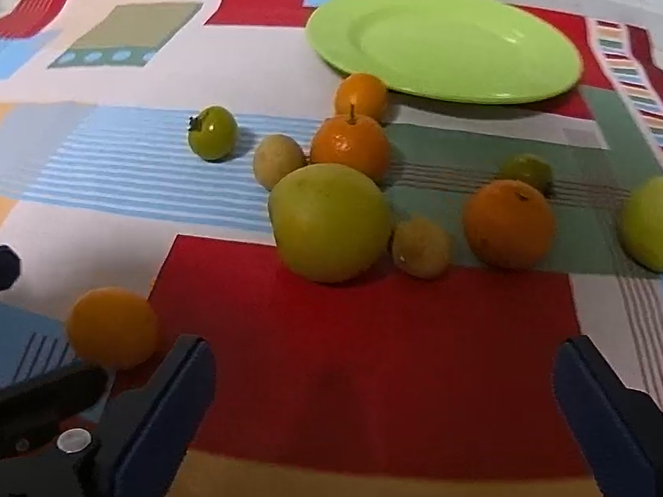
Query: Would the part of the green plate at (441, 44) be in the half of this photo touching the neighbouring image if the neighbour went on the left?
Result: no
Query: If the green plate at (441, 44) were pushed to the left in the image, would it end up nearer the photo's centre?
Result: yes
